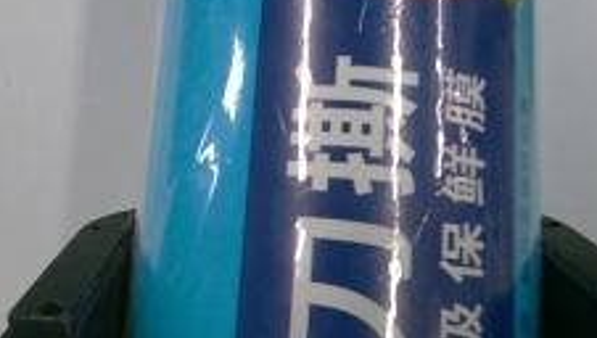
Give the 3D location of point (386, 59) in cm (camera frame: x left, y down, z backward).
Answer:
(-1.0, -1.3, -7.1)

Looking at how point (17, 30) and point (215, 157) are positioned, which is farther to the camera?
point (17, 30)

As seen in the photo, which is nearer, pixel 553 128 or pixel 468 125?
pixel 468 125

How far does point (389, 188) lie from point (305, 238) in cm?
1.1

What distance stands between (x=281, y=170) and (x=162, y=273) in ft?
0.07

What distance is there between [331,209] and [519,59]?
0.107 feet

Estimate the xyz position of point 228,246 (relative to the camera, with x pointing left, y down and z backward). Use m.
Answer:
(0.008, 0.009, -0.068)

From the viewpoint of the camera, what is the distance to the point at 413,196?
0.07m

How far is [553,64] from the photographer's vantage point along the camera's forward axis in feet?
0.50

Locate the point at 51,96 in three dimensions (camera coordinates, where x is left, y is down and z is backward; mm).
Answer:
(68, -20, -156)

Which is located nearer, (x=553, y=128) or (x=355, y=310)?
(x=355, y=310)

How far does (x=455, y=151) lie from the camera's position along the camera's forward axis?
71 millimetres

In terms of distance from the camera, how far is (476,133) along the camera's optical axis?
2.84 inches

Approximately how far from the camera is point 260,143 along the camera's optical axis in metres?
0.07

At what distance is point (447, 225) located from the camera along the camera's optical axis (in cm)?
6.8

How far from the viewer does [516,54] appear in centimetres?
7.7

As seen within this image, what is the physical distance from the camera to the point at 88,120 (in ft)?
0.50

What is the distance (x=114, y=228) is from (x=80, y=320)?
2.4 centimetres

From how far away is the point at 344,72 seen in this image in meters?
0.07

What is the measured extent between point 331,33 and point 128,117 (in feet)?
0.32
